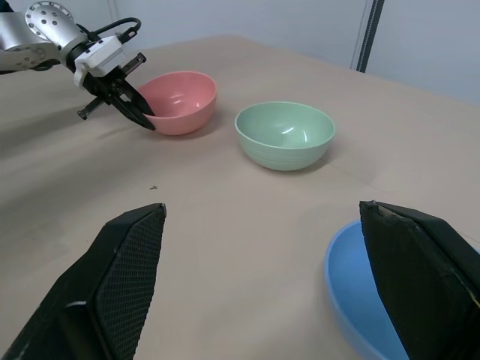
Looking at the green bowl seen at column 283, row 135, how wide is it? I need it in mm.
=> About 120 mm.
Compute the depth of the pink bowl seen at column 181, row 97 in camera coordinates. I need it in mm.
=> About 500 mm.
If I'm looking through this camera, how far away is the green bowl seen at column 283, row 135? I need it in mm.
=> About 436 mm.
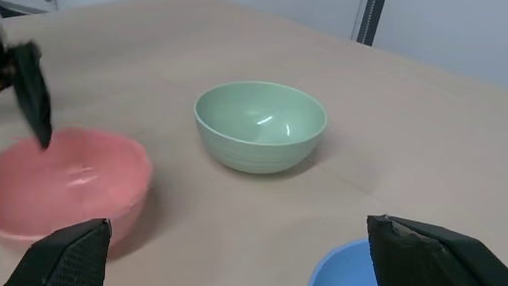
Compute the depth of the green bowl seen at column 259, row 127 in camera coordinates. I need it in mm.
=> About 438 mm.
If I'm looking through this camera, how far away is the pink bowl seen at column 32, row 192? I need it in mm.
=> About 319 mm.
